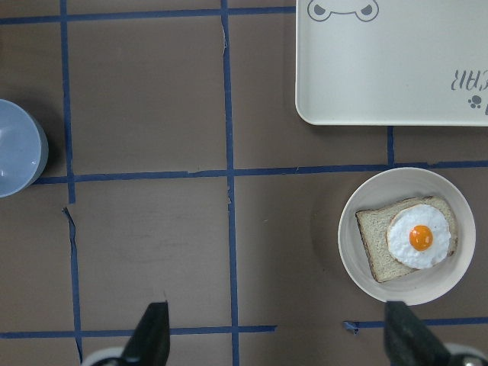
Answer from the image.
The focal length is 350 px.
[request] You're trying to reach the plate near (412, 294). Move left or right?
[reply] right
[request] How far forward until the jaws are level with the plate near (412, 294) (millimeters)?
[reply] 342
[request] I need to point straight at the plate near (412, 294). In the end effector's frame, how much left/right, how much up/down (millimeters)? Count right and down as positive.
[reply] [226, 142]
